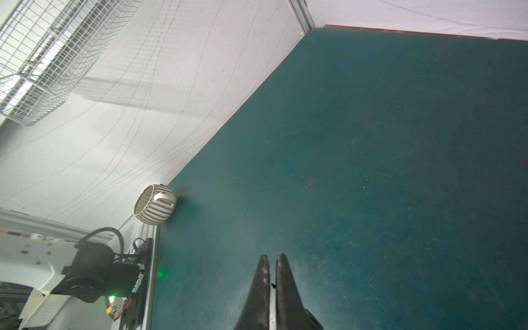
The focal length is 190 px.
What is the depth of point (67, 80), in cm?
45.6
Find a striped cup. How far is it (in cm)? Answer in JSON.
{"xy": [156, 204], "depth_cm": 49.9}
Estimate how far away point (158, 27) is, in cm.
48.1
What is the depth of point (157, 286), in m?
0.416
